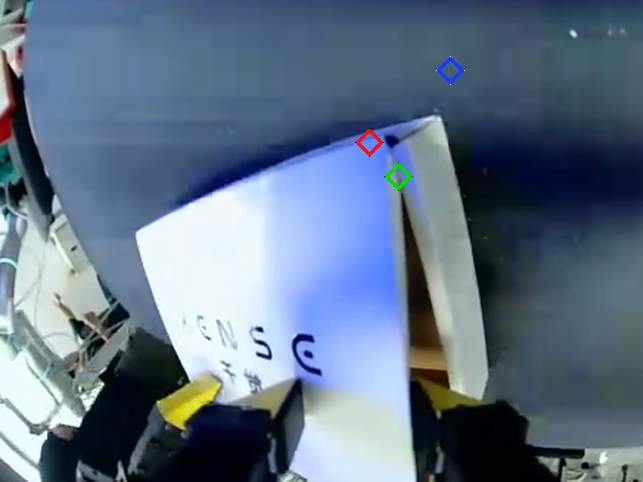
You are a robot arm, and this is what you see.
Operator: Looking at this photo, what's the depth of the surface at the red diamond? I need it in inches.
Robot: About 2.8in.
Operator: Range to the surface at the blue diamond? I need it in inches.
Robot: About 3.3in.
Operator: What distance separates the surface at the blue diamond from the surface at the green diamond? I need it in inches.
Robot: About 1.9in.
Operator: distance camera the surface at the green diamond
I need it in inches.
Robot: About 2.8in.
